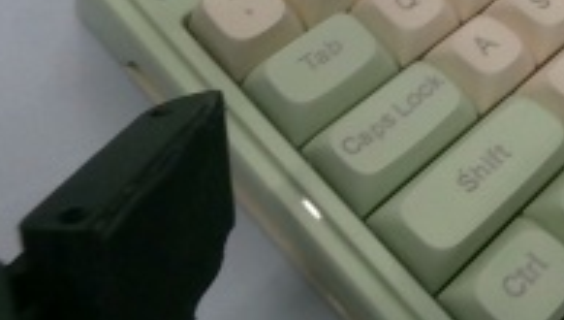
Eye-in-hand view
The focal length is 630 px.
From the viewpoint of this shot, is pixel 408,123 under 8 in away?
yep
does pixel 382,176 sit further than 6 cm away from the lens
yep
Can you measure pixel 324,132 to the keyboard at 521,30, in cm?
Roughly 4.8 cm.
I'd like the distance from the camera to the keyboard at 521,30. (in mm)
Its depth is about 127 mm.
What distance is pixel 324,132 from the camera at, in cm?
Its depth is about 12.2 cm.
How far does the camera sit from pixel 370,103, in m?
Maybe 0.123 m.
